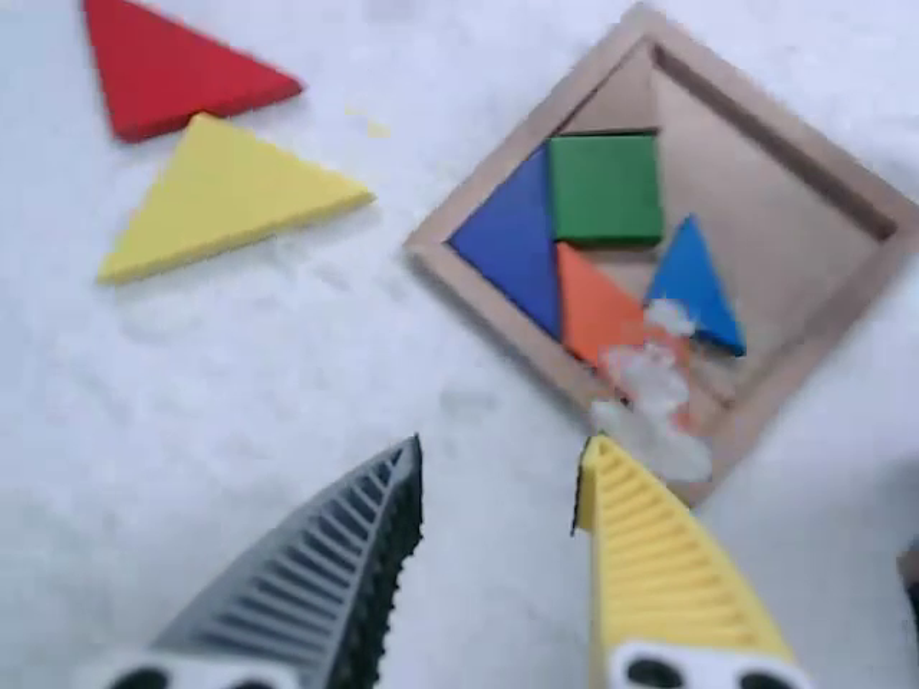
the on-screen vertical direction for getting the orange triangle at (596, 315) to the green square is up
To place the small light blue triangle at (697, 280) at the dark blue triangle at (516, 244), the robot would have to move it horizontally to the left in the image.
In order to be centred horizontally, the green square would have to be shifted to the left.
camera-frame move from the small light blue triangle at (697, 280) to the orange triangle at (596, 315): 3.0 cm to the left, 1.0 cm down and 0.4 cm back
